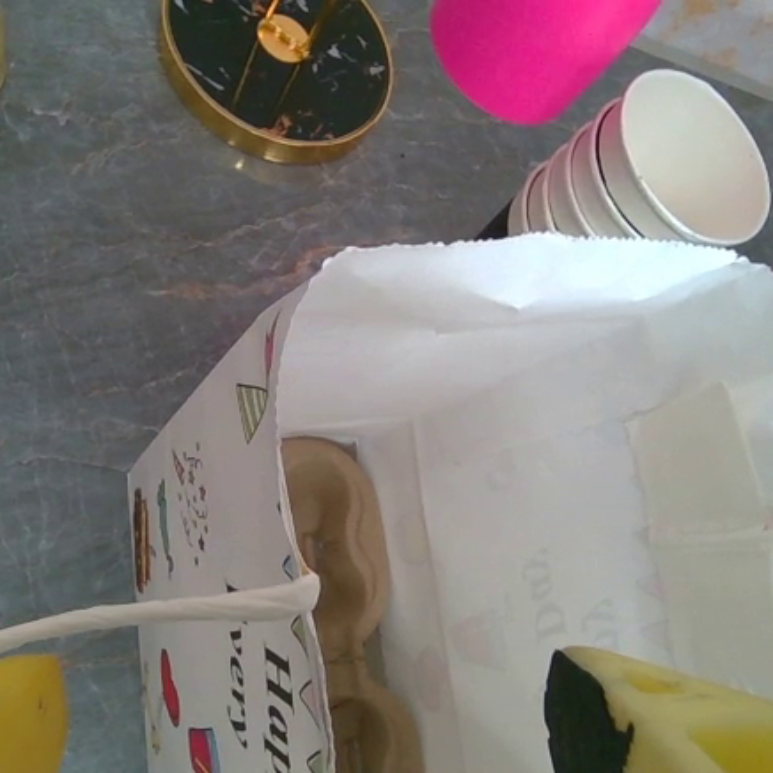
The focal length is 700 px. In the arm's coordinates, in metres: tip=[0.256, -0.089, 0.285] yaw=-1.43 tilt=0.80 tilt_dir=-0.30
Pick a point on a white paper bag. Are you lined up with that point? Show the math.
White paper bag: at (562, 408)
Spot straight below the gripper: (87, 632)
Offset right in the picture ~ 0.123 m
Offset up in the picture ~ 0.071 m
Picture right, in the arm's axes = (cos(yaw), sin(yaw)) = (cos(-1.43), sin(-1.43)) = (0.140, -0.990)
Picture up, in the arm's axes = (-sin(yaw), cos(yaw)) = (0.990, 0.140)
Move = offset right * picture right + offset up * picture up = 0.123 * (0.140, -0.990) + 0.071 * (0.990, 0.140) = (0.088, -0.112) m
New position = tip + move = (0.256, -0.089) + (0.088, -0.112) = (0.344, -0.201) m
Length of the move = sqrt(0.088**2 + (-0.112)**2) = 0.142 m
Lined up (within 0.02 m)? 0.142 >= 0.02, so no
